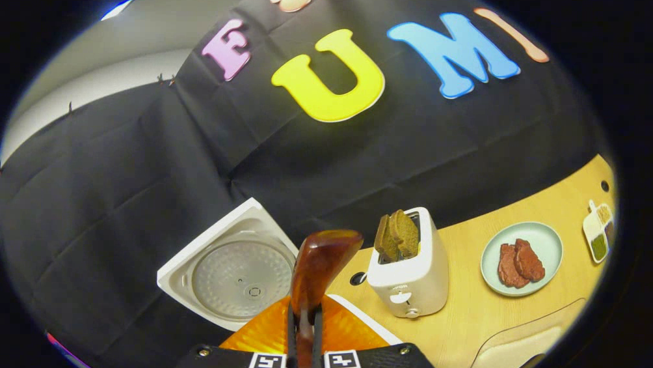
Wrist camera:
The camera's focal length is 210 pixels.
Input: the camera and pixel (167,159) more than 2 m apart? Answer yes or no.
Output: no
Input: how far away is pixel (387,105) from the camera in this shot
Give it in metres. Just the number.
Output: 0.560
Input: Could you work out the distance between pixel (284,237) and pixel (324,275), in metres? Just the number.
Output: 0.251
